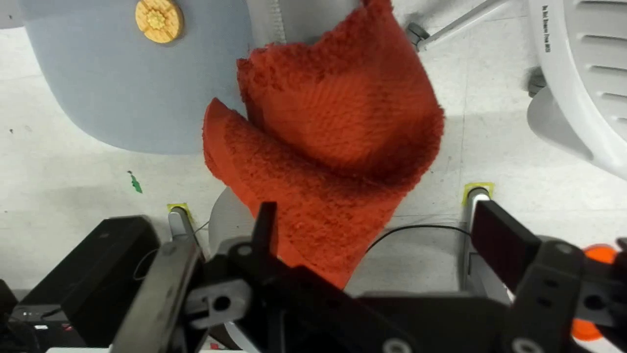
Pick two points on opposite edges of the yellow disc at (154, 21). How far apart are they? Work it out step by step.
True span ≈ 7.6 cm
Edges: (136, 21), (182, 21)
Apparent span = 182 − 136 = 46 px
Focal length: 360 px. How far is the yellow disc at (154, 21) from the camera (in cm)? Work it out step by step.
Distance from the camera = focal length × true span ÷ apparent span = 360 × 7.6 ÷ 46 = 59.5 cm
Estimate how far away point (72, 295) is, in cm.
106.7
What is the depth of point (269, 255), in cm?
10.9
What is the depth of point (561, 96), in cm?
43.4
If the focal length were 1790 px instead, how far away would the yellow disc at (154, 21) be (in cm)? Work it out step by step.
Distance from the camera = focal length × true span ÷ apparent span = 1790 × 7.6 ÷ 46 = 295.7 cm
